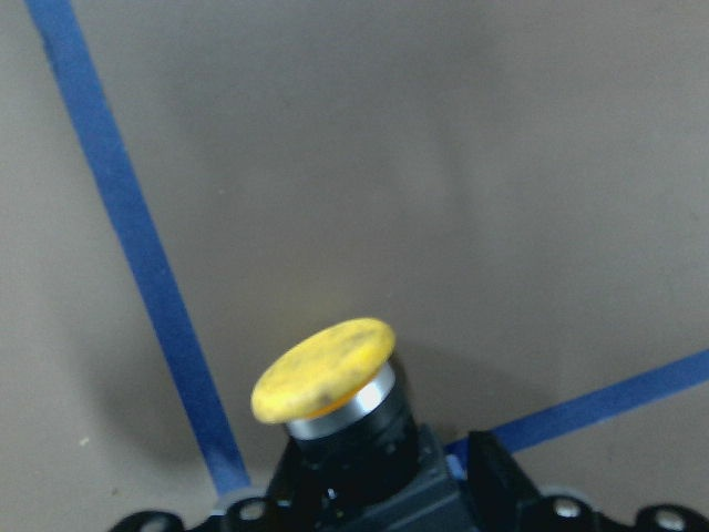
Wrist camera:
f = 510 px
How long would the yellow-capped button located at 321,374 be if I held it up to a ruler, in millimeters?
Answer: Looks like 41 millimeters.
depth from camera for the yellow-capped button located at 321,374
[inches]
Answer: Roughly 4.9 inches.
